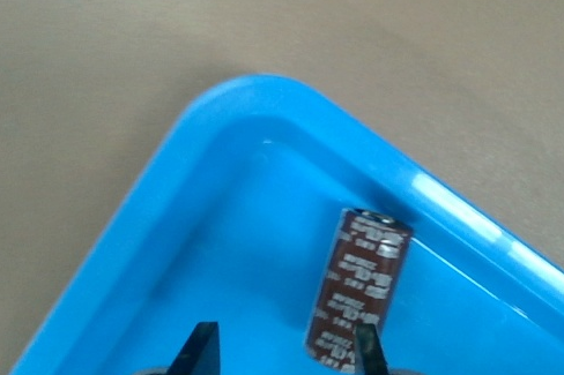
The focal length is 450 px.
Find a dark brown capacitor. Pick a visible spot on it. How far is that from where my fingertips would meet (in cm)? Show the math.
Where the fingertips would meet: pixel (285, 362), depth ≈ 16.4 cm
Dark brown capacitor: pixel (357, 286), depth ≈ 17.2 cm
Ahead = object depth - fingertip depth = 17.2 - 16.4 = 0.8 cm
Right of the fingertips ≈ 2.7 cm
Down from the fingertips ≈ -2.6 cm
Straight-line distance = √(ahead² + right² + down²) = √(0.8² + 2.7² + (-2.6)²) = 3.8 cm
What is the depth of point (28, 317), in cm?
20.0
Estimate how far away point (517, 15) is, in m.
0.18
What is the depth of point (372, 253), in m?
0.17
